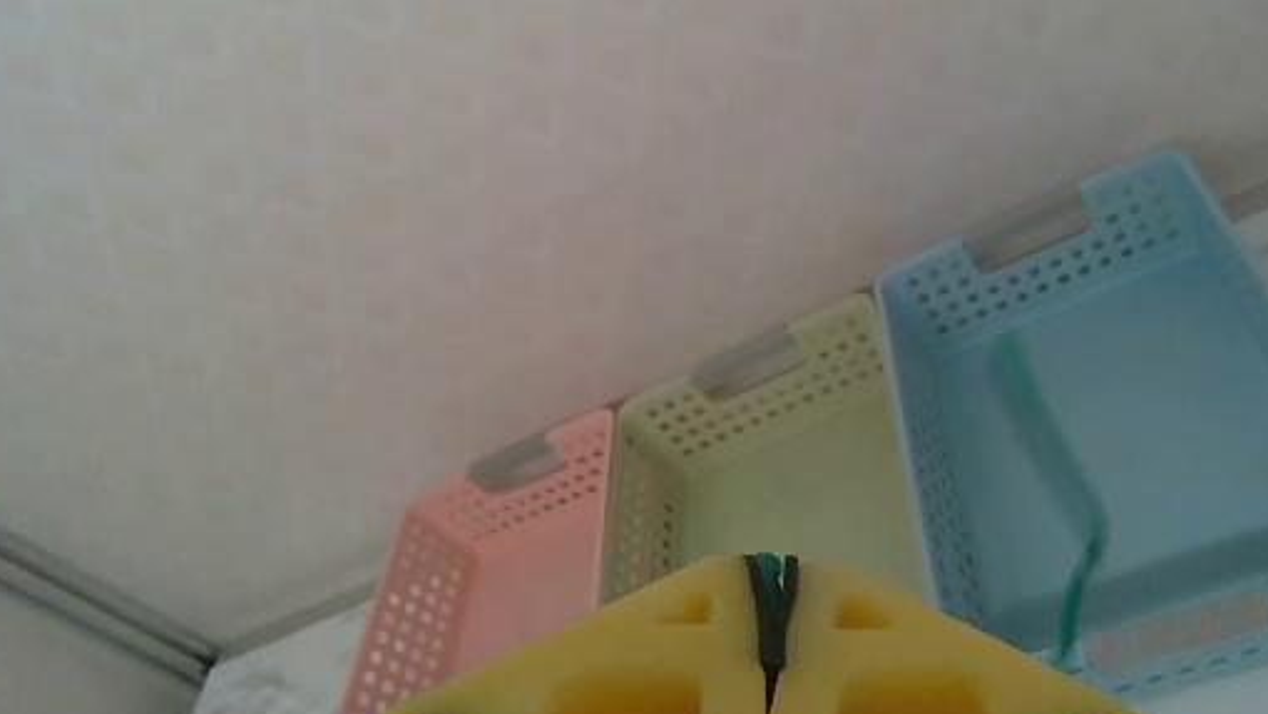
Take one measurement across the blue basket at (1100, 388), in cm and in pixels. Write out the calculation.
True size: about 28.8 cm
Edges: (1024, 218), (1227, 672)
Apparent size = sqrt((1227 - 1024)^2 + (672 - 218)^2) = 497 px
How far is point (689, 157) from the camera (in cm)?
62.7
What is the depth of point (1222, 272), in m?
0.600
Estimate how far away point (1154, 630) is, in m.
0.410
